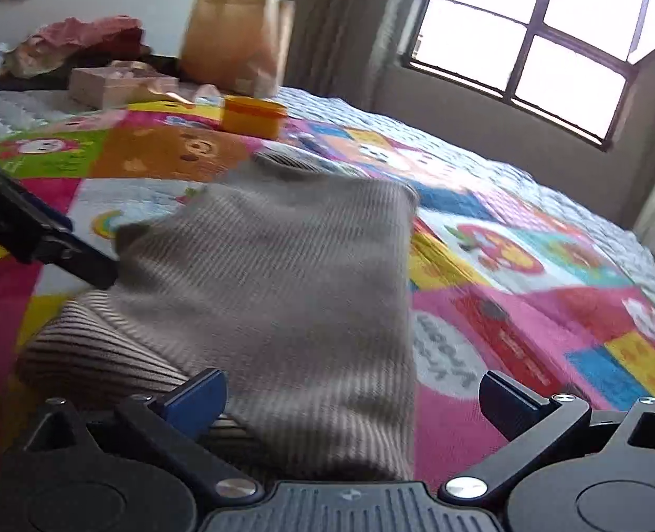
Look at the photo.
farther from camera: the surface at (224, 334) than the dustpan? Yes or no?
Can't see any dustpan
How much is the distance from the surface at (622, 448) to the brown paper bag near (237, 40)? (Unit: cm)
126.3 centimetres
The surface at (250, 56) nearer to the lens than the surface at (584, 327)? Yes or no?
No
